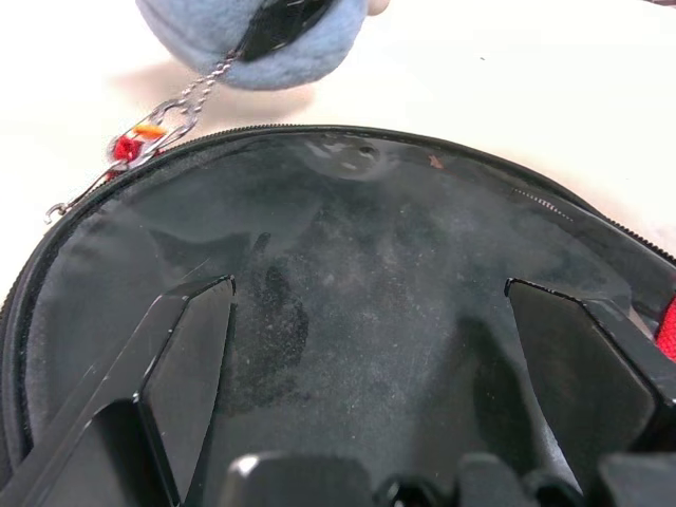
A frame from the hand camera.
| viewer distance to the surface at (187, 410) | 2.8 inches. |
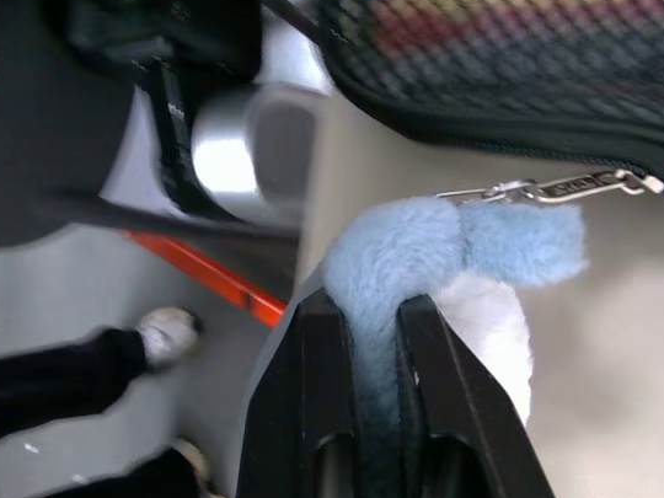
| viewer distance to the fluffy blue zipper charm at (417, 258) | 3.3 inches. |
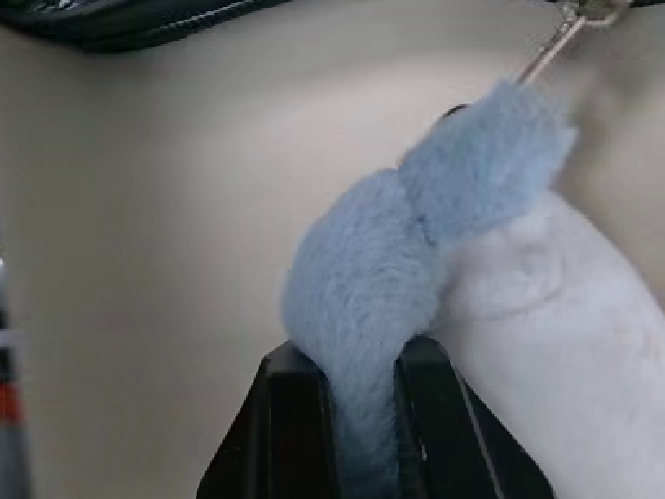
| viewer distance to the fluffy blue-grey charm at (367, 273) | 3.3 inches. |
